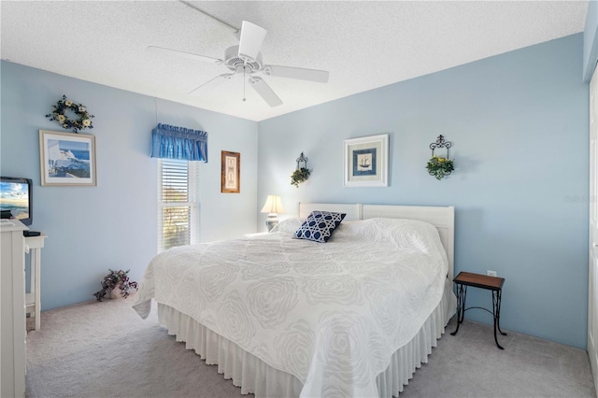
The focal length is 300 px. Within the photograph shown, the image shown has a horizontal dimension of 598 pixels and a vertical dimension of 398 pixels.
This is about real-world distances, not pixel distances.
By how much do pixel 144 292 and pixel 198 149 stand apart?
2373 mm

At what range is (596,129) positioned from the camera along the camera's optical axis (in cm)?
203

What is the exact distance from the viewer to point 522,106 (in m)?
2.71

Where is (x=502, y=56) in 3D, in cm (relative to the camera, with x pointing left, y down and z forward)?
(-193, -135, 281)

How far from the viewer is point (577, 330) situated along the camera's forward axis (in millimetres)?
2461

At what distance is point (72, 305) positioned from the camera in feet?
11.2

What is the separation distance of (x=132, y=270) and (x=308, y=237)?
2.44m

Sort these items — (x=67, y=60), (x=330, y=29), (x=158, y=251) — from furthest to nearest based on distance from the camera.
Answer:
(x=158, y=251)
(x=67, y=60)
(x=330, y=29)

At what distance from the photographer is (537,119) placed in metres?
2.64

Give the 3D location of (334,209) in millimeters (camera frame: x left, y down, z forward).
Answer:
(-497, 149, 4102)

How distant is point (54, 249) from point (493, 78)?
4952mm

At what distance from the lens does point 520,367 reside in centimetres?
219

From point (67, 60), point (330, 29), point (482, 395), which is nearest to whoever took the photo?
point (482, 395)

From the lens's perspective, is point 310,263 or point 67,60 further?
point 67,60

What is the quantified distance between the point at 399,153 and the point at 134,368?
3293mm

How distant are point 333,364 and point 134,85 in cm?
380

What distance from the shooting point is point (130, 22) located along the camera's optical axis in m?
2.33

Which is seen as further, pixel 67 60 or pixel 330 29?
pixel 67 60

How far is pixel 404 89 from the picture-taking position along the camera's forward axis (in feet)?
11.4

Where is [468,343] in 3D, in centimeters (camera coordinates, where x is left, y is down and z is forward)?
(-145, 124, 254)

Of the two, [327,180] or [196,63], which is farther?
[327,180]

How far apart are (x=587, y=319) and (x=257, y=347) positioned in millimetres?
2680

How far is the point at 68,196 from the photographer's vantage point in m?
3.41
